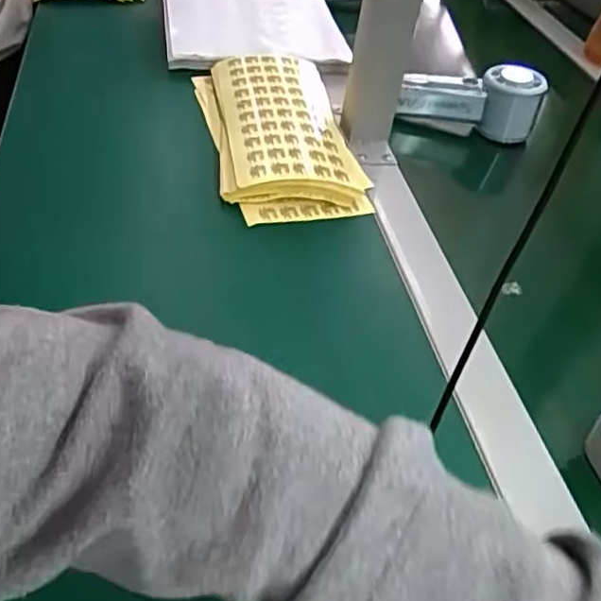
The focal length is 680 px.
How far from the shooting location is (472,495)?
247 mm

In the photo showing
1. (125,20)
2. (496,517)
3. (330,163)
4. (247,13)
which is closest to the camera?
(496,517)

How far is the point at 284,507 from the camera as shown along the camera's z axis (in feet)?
0.737

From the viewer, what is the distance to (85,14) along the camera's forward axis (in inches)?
30.05

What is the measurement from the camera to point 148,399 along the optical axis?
222 millimetres

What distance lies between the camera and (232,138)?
568 millimetres

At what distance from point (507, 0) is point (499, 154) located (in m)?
0.452

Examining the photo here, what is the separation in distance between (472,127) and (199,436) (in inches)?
20.51

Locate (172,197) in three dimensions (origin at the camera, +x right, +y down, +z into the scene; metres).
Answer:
(-0.160, -0.129, 0.834)

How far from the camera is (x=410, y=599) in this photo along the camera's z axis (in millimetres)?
226

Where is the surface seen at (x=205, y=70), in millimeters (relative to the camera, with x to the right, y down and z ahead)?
(-96, -232, 662)

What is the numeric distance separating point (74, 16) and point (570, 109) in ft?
1.947

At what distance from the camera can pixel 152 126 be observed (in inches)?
29.12

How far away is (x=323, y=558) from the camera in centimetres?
22.3

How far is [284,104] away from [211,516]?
1.427 feet

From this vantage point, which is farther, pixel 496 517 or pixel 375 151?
pixel 375 151

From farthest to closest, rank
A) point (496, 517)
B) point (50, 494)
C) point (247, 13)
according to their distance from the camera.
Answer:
1. point (247, 13)
2. point (496, 517)
3. point (50, 494)

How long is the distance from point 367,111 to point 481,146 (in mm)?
148

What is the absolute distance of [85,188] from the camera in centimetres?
85.6

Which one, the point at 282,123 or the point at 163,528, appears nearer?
the point at 163,528

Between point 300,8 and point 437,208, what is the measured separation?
32.7 cm

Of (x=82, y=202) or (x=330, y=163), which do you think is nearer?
(x=330, y=163)

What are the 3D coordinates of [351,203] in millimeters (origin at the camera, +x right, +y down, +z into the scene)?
(40, -77, 535)
